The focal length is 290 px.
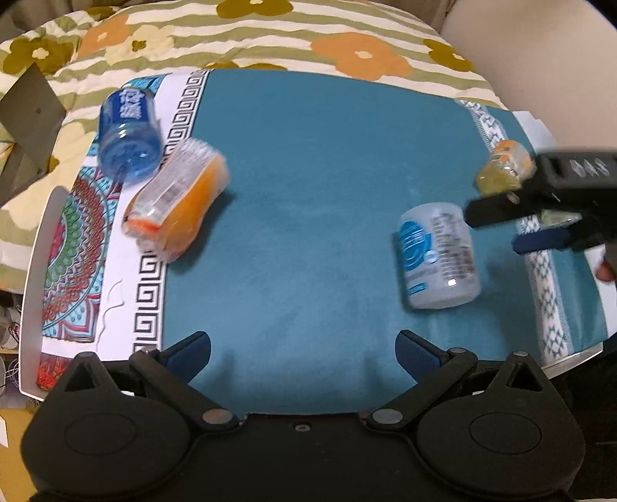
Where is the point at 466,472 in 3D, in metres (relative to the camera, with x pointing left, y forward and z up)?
(-0.031, 0.038, -0.039)

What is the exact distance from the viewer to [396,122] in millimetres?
308

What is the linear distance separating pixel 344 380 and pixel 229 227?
0.513 feet

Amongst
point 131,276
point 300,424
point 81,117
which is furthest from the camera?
point 81,117

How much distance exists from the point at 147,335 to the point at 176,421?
17.5 cm

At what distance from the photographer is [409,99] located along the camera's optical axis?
1.085 feet

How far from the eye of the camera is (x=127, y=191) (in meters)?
0.236

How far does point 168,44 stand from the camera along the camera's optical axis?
0.592 metres

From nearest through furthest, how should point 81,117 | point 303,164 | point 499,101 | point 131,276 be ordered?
point 131,276
point 303,164
point 81,117
point 499,101

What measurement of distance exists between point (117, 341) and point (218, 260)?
4.36 inches

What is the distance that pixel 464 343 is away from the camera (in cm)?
23.2

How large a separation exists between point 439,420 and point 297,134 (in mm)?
288

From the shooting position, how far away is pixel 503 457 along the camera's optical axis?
0.039 metres

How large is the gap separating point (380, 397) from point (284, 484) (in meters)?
0.191

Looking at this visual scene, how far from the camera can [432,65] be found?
0.662 meters

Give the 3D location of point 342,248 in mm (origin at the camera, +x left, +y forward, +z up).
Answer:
(-34, 245, 17)

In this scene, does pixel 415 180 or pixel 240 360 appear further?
pixel 415 180

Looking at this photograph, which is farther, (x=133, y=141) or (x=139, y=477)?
(x=133, y=141)

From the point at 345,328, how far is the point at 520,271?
22.9 centimetres

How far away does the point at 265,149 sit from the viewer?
26.9 cm

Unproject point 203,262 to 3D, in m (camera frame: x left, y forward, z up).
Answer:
(0.081, 0.227, 0.005)

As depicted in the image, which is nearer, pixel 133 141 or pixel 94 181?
pixel 133 141

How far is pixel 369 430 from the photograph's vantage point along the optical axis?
0.188 feet
